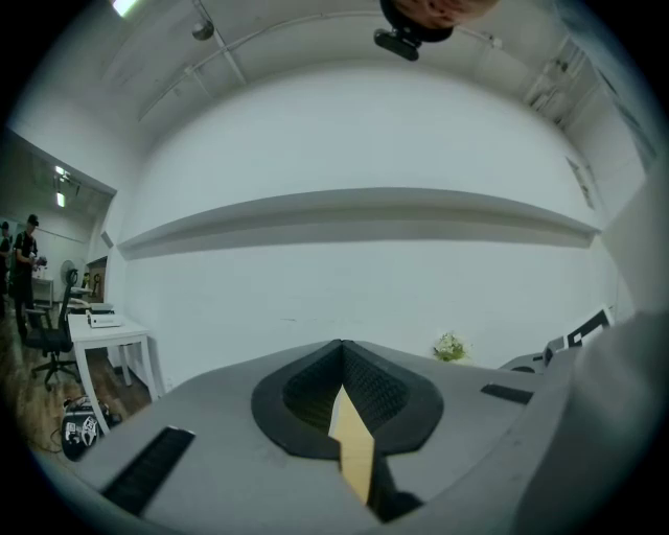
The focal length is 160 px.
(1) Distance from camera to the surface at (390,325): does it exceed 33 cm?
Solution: yes
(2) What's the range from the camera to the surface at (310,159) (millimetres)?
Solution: 542 mm
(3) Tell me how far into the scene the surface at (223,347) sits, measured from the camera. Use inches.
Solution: 25.8 in
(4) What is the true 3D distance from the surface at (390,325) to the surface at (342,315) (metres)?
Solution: 0.198 m
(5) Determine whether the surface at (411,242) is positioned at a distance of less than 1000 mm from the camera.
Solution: yes
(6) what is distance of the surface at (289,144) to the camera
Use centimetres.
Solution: 56.2 cm
